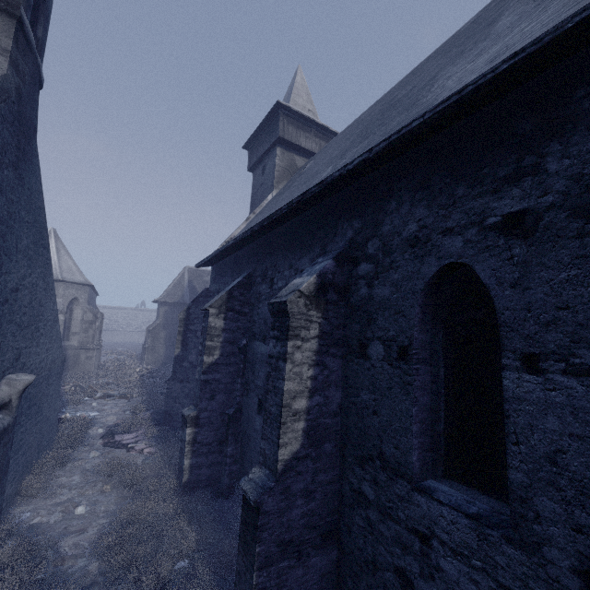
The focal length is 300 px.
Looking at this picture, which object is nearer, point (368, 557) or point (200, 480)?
point (368, 557)

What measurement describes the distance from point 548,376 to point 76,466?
12.0 m

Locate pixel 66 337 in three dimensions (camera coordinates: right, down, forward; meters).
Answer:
(-18.44, 3.46, 23.84)

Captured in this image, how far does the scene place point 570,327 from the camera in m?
2.53

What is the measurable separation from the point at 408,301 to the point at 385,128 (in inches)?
143

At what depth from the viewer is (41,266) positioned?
7.41 meters

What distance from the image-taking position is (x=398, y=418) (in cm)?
390

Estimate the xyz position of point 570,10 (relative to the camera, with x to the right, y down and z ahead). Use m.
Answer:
(2.74, -2.83, 2.93)

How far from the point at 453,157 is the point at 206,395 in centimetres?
753

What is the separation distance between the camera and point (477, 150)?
3396mm

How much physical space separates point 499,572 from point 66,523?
8.30 metres

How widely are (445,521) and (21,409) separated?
9.21 m

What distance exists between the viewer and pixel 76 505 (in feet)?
23.4

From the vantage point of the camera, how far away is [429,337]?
13.1ft

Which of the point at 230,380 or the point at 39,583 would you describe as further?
the point at 230,380

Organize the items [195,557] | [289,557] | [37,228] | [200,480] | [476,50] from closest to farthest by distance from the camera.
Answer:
[289,557] < [476,50] < [195,557] < [37,228] < [200,480]

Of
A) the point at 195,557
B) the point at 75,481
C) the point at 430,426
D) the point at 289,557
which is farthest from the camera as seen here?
the point at 75,481

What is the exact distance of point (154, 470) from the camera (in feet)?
30.3

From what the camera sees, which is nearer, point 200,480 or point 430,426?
point 430,426

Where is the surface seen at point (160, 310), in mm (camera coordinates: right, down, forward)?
(-14905, 1690, 32781)

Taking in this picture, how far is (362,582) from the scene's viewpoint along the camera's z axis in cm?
411

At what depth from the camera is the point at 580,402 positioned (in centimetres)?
242

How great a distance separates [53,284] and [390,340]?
31.1ft
